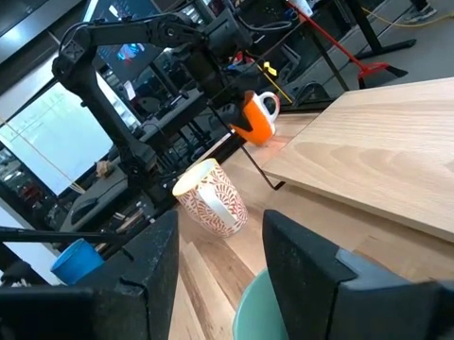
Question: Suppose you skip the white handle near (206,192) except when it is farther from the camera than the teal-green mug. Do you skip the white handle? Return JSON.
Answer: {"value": "no"}

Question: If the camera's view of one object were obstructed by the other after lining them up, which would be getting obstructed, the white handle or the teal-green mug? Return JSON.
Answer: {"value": "the white handle"}

